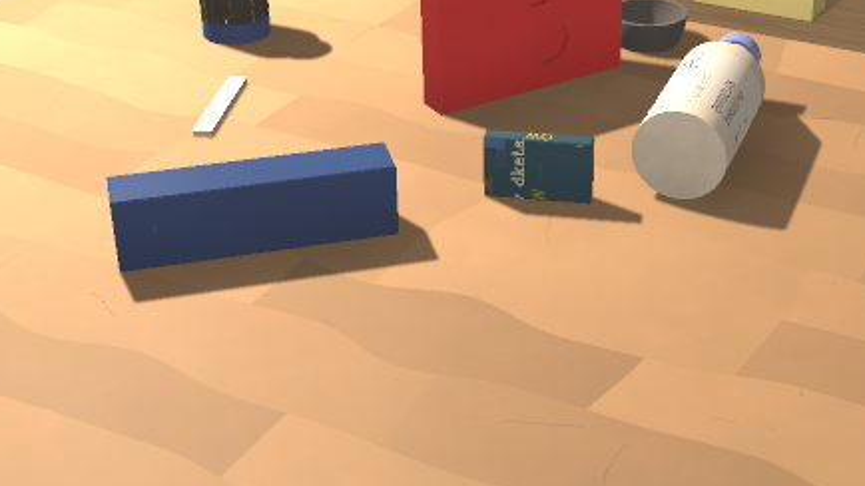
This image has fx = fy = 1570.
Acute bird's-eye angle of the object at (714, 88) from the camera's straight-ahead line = 23°
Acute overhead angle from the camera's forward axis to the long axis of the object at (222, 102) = 10°
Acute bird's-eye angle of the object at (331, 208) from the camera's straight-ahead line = 78°
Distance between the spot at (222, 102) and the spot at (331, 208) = 196 mm
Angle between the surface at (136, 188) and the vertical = 90°
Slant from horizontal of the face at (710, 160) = 90°
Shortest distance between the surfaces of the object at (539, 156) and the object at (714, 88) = 22 mm
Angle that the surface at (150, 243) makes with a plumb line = 0°
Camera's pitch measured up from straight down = 60°
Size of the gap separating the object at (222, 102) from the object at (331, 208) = 120 mm
